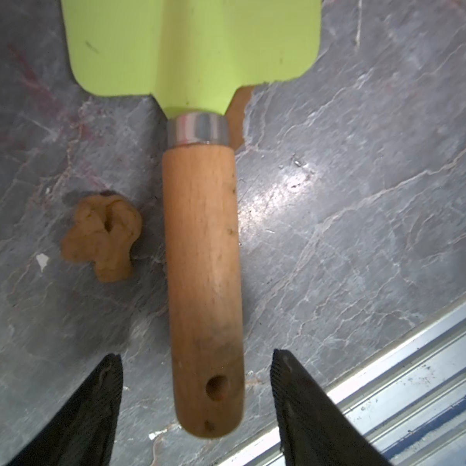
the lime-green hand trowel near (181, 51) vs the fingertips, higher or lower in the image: higher
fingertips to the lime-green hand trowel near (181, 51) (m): 0.005 left, 0.096 up, 0.030 forward
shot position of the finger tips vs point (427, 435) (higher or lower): higher
